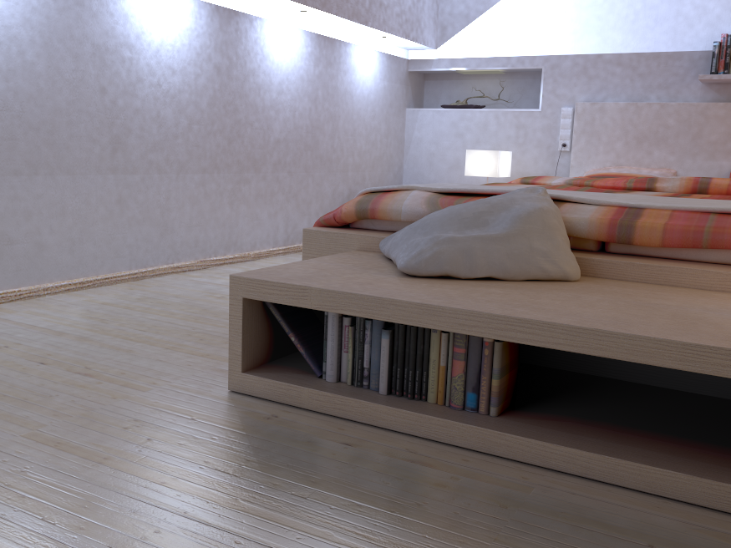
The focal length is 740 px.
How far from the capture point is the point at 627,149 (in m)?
4.74

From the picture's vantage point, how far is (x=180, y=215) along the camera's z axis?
3.59 meters

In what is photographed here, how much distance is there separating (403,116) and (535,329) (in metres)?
4.26

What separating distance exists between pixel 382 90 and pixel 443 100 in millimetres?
715

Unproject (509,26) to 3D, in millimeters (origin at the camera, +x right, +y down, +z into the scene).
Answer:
(991, -1709, 5116)

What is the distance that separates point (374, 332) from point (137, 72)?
6.83 feet

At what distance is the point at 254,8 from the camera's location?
390cm

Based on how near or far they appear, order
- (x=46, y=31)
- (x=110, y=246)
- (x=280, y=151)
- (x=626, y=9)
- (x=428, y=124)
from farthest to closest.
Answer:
1. (x=428, y=124)
2. (x=626, y=9)
3. (x=280, y=151)
4. (x=110, y=246)
5. (x=46, y=31)

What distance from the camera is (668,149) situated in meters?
4.62

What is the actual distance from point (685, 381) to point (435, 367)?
2.21 feet

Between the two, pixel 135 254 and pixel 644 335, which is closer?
pixel 644 335

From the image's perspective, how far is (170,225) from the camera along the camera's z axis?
11.6ft

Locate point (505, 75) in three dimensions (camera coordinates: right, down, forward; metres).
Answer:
(1.03, -1.46, 5.48)

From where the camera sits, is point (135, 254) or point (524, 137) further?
point (524, 137)

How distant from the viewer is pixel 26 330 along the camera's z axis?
2421 millimetres

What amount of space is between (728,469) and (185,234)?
278cm

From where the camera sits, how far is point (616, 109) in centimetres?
474

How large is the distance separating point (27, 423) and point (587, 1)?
4423 mm

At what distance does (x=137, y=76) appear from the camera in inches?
128

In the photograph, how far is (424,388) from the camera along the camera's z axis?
1720mm

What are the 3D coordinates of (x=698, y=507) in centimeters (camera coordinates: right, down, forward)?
(61, 43, 138)

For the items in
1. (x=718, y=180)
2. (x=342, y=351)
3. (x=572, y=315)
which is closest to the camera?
(x=572, y=315)

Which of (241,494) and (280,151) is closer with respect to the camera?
(241,494)
